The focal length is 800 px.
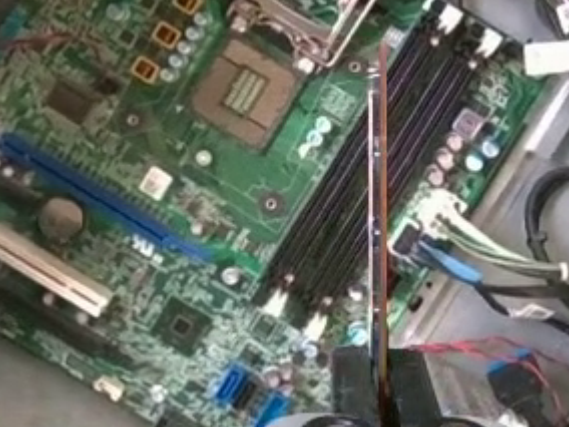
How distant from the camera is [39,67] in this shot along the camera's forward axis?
0.369m

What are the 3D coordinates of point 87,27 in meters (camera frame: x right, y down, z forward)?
(-0.092, -0.087, 0.365)

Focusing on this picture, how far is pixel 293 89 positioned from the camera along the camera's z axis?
36.2 centimetres

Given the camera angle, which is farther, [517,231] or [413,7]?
[517,231]

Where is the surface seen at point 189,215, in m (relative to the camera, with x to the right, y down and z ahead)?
(-0.044, 0.000, 0.378)

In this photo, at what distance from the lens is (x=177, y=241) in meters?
0.366

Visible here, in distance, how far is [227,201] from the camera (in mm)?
376

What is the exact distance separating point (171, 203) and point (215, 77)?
63 millimetres

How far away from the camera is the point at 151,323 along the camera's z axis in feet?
1.269

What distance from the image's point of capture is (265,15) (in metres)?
0.354

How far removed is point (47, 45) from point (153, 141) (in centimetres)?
6.6

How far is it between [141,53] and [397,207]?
138mm

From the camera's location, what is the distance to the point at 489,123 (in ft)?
1.193

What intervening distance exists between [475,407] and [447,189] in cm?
9.6

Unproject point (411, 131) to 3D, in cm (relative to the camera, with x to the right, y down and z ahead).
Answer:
(5.8, -3.8, 36.0)

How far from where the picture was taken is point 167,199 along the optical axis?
377mm

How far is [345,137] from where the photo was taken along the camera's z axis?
0.368 metres

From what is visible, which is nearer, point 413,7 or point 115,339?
point 413,7

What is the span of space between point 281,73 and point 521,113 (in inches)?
4.49

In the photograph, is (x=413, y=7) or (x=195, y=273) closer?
(x=413, y=7)

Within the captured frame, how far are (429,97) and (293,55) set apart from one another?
0.066 metres
